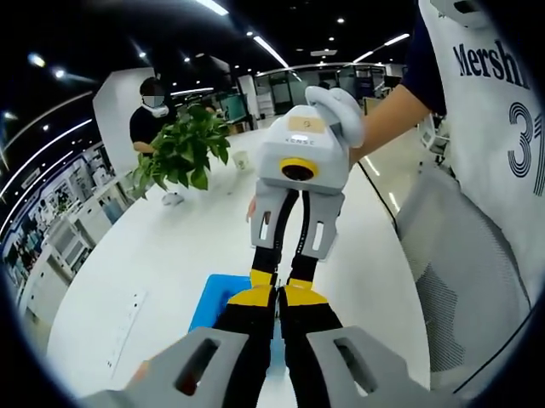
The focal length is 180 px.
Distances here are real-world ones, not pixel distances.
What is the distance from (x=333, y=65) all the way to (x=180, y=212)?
20.350ft

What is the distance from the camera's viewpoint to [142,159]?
498 mm

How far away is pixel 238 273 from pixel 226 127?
483mm

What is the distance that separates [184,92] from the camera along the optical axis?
381.5 centimetres

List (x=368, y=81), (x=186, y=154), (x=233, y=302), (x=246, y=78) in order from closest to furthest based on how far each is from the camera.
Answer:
(x=233, y=302) < (x=186, y=154) < (x=368, y=81) < (x=246, y=78)

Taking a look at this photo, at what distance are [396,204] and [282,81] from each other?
5357mm

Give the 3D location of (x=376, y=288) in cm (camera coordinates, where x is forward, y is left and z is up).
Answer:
(24.9, -17.3, -14.4)

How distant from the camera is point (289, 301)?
8.7 cm

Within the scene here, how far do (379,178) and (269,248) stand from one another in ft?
7.62

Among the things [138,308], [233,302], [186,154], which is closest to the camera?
[233,302]

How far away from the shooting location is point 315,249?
152 millimetres

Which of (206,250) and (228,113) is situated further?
(228,113)

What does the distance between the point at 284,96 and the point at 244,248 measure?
6104mm

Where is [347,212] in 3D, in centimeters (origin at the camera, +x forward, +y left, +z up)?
(42.7, -18.1, -2.1)

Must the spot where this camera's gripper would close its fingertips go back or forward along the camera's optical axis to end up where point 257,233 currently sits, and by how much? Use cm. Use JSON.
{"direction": "forward", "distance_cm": 5.0}

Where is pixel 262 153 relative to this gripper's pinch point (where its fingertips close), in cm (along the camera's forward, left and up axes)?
(0.1, 1.2, 9.3)

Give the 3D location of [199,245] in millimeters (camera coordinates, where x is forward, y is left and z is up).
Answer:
(438, 201, -108)

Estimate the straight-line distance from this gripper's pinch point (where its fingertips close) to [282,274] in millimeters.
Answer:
223

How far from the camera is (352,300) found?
0.806 feet

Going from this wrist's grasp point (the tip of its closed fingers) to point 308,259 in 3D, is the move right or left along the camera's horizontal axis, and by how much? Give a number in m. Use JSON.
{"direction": "right", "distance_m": 0.025}

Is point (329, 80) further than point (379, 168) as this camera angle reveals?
Yes

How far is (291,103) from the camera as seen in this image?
5303 millimetres

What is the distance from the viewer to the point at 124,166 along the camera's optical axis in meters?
2.27

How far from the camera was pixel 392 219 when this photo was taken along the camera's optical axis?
0.37 m

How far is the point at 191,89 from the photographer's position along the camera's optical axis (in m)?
3.85

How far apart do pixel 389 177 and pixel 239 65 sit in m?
5.09

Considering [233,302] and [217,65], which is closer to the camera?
[233,302]
